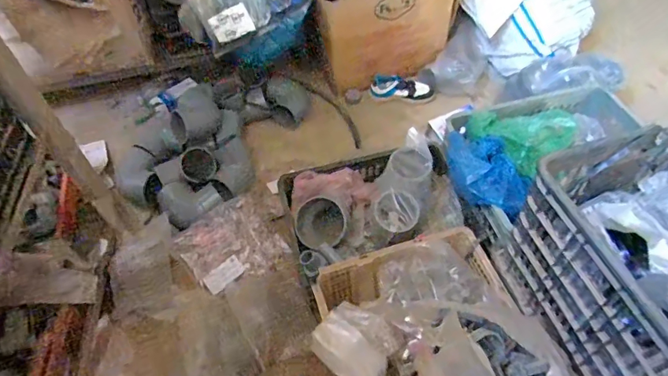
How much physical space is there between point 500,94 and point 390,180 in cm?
72.9

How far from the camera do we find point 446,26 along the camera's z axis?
144.6 cm

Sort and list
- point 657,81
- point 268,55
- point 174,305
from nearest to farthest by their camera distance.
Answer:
point 174,305 < point 268,55 < point 657,81

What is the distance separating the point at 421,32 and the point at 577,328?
1070 mm

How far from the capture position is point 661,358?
491 millimetres

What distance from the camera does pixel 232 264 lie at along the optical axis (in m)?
1.110

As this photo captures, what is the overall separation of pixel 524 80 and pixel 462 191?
521 millimetres

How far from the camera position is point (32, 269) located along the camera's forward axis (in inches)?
36.44

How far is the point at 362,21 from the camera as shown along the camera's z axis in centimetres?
135.6

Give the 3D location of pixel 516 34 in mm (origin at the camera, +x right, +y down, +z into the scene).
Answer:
(589, -496, 1393)

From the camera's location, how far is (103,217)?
1151 mm

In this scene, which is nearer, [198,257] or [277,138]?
[198,257]

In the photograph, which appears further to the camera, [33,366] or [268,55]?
[268,55]

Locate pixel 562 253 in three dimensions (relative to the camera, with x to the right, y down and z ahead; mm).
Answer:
(331, 94, 625)

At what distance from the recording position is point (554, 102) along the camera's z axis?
116.4 cm

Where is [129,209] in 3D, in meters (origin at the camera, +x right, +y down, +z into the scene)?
(-0.564, 0.060, 1.189)

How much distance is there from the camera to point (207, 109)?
4.329ft

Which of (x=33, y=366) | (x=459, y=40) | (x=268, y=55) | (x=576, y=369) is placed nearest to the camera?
(x=576, y=369)

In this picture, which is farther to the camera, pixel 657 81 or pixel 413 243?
pixel 657 81

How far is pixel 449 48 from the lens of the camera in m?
1.489

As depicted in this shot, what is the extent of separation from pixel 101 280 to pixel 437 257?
800mm

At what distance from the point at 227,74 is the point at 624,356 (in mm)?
1215

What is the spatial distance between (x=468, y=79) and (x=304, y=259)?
934mm
